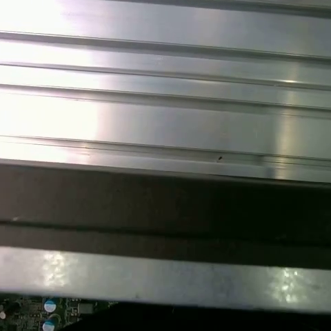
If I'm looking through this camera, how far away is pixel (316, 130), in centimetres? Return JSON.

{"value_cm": 19}

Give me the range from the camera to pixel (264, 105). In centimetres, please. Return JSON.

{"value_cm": 20}

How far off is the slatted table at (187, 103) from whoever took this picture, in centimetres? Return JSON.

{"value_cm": 21}

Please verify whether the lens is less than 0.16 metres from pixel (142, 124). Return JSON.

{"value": false}

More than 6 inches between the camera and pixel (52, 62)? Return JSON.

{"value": true}

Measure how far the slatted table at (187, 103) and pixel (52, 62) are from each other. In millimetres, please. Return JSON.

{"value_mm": 106}

